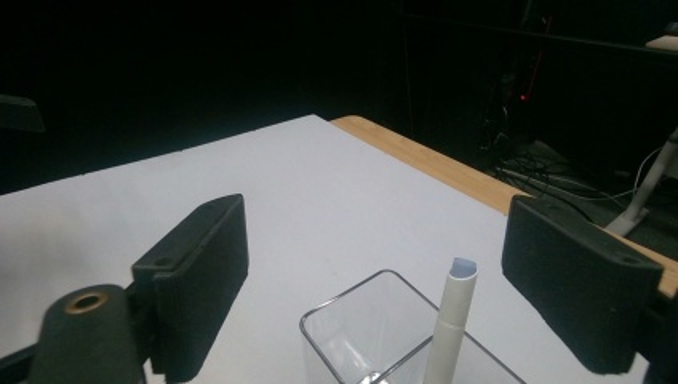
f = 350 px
What's the range from the camera to point (192, 122)?
Answer: ~28.5 in
What's the range from the camera to point (507, 50)?
Answer: ~67.4 in
What's the range from the camera to point (523, 253)?
Answer: ~3.3 in
What's the range from the camera to point (31, 282)?
Answer: ~12.4 in
What's the range from the camera to point (279, 128)?
Answer: ~24.4 in
What's the range from the camera to point (568, 80)?
Answer: ~67.5 in
Depth to point (394, 108), please.
Answer: ~60.0 in
